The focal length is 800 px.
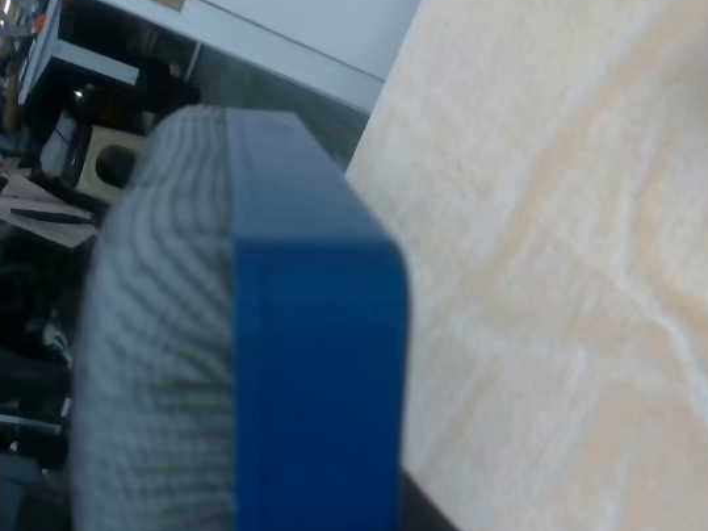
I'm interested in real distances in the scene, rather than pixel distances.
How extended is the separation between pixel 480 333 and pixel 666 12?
7.73 inches

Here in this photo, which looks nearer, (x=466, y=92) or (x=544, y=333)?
(x=544, y=333)

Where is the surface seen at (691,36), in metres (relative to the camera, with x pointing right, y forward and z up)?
(0.162, 0.394, 0.110)

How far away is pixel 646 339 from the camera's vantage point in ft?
1.217

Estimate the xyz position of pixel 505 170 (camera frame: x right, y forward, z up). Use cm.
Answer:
(9.2, 49.3, 5.8)

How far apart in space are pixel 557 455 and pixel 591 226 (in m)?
0.118

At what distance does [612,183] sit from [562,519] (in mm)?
169

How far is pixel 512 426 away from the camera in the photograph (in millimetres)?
432

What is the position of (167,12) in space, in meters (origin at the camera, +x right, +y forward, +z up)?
(-0.183, 0.808, 0.248)

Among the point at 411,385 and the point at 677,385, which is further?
the point at 411,385

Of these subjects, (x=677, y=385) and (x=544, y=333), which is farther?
(x=544, y=333)

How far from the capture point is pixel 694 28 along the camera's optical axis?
39.3cm

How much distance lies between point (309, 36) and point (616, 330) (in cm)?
57.2

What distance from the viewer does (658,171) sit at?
1.280 feet

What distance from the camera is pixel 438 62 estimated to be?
591 millimetres

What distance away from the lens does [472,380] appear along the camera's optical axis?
1.547ft

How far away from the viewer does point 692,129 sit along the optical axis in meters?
0.379

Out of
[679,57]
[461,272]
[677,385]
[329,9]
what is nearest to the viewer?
[677,385]

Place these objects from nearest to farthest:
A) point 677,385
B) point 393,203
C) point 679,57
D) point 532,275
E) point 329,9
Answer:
point 677,385
point 679,57
point 532,275
point 393,203
point 329,9

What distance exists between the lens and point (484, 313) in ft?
1.565

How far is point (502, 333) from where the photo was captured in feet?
1.504

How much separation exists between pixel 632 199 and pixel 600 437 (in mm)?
117

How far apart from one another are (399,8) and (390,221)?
0.336 m
